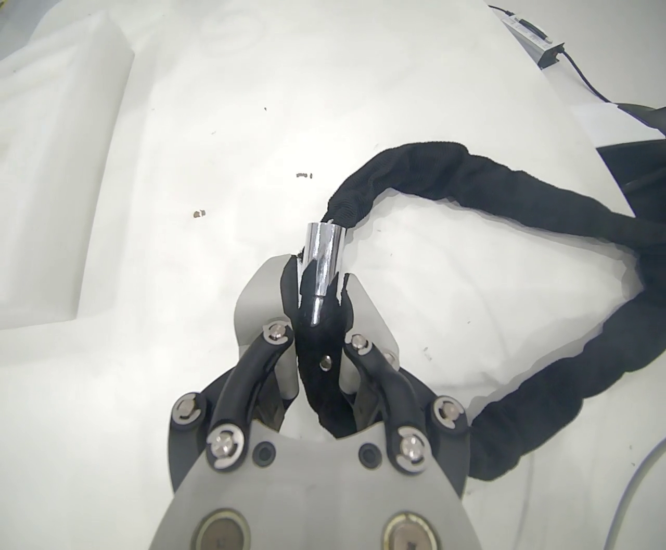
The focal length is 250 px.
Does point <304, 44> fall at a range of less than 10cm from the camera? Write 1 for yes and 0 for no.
0
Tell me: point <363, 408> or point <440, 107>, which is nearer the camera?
Point <363, 408>.
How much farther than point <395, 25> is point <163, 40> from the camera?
About 3.6cm.
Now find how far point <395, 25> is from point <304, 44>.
About 8.6cm.
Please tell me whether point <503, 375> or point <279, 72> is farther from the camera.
Point <279, 72>.
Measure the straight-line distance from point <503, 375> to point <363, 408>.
About 9.5cm.
